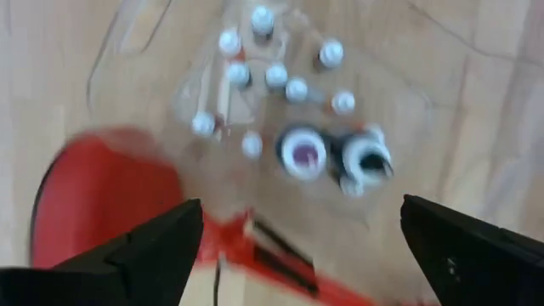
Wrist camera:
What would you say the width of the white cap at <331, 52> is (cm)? ~1.8 centimetres
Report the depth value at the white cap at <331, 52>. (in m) ~0.211 metres
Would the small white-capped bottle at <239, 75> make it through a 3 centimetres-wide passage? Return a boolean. true
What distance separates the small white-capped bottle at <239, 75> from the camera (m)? ~0.231 metres
